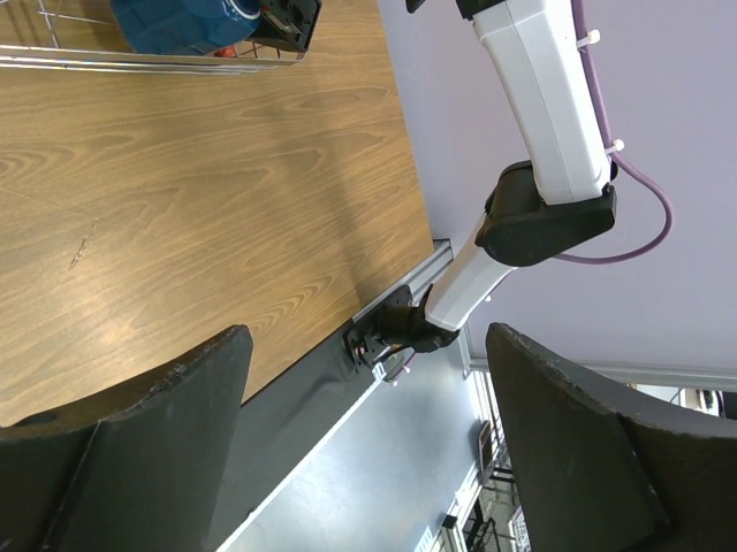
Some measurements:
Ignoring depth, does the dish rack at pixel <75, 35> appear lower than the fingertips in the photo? no
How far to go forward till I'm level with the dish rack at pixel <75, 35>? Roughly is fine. 34 cm
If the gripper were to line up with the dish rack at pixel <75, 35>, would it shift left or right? left
